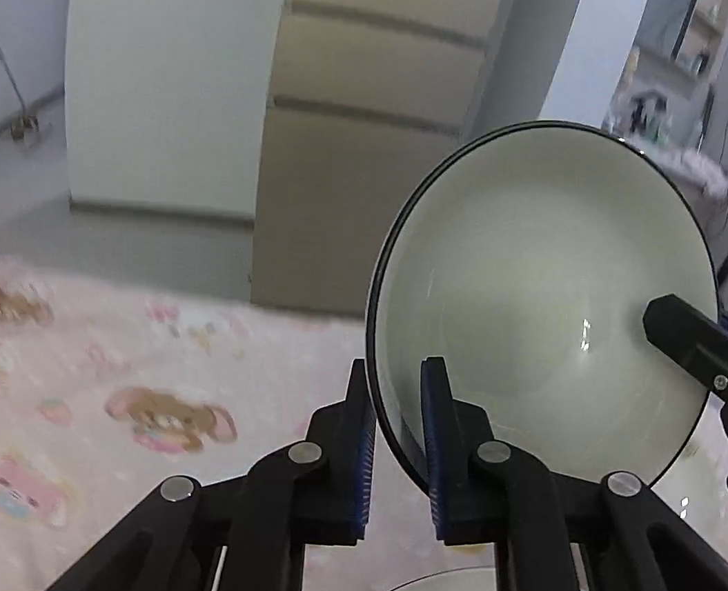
Estimate the distance that separates the surface at <219, 539> and the bowl at <537, 306>. [centimeters] 12.5 cm
I need to know which of the pink cartoon cloth at <74, 416> and the bowl at <537, 306> is farther from the camera. the pink cartoon cloth
Is the surface at <212, 323> in front of the surface at <341, 76>, as seen from the camera? yes
